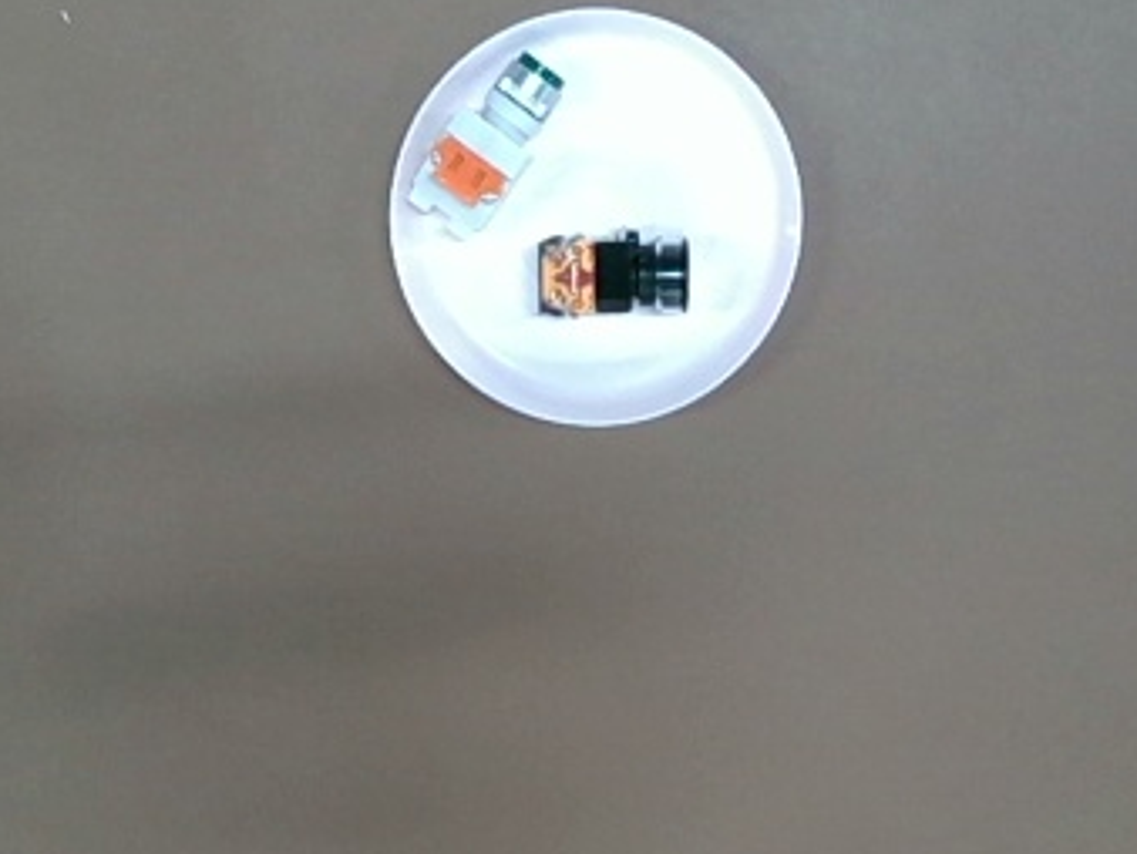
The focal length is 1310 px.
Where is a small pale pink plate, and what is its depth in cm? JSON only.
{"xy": [644, 361], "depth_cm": 60.4}
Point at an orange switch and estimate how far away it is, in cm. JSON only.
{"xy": [610, 267], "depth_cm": 57.8}
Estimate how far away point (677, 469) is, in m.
0.619
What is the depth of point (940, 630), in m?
0.630
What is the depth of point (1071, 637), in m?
0.628
